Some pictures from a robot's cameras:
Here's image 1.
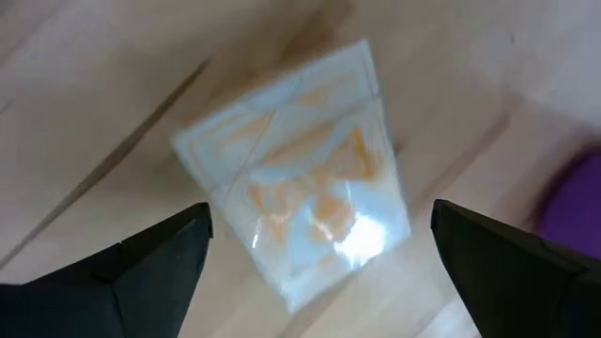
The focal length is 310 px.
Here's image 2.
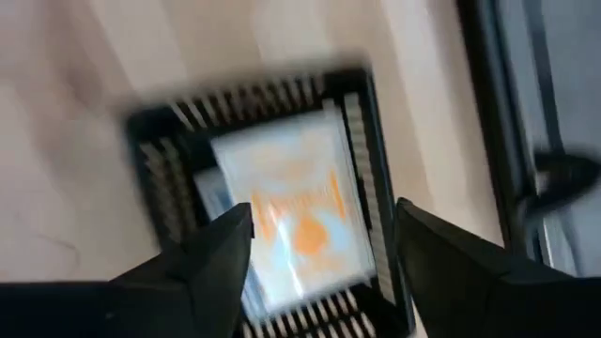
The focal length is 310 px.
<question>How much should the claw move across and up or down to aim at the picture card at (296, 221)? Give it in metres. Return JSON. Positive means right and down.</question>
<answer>{"right_m": -0.011, "down_m": 0.030}</answer>
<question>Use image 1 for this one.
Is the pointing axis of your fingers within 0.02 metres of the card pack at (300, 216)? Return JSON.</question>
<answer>{"estimate": true}</answer>
